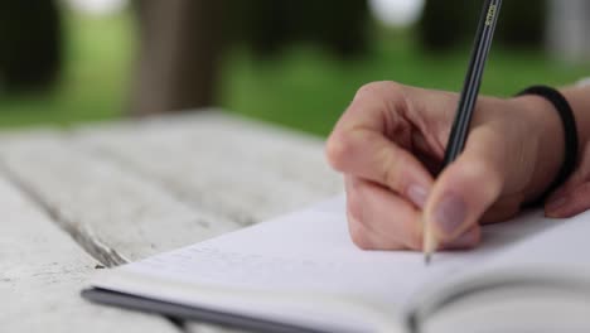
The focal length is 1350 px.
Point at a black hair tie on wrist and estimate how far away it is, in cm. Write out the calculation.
Position in the image: (567, 136)
Opposite edges: (556, 90), (560, 184)
Span in the image = sqrt((560 - 556)**2 + (184 - 90)**2) = 94 px
Physical span ~ 4.5 cm
Distance from the camera = focal length * physical span / span in the image = 1350 * 4.5 / 94 = 64.6 cm
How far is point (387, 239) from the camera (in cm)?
57.6
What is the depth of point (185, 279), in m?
0.55
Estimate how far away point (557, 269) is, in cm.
49.9
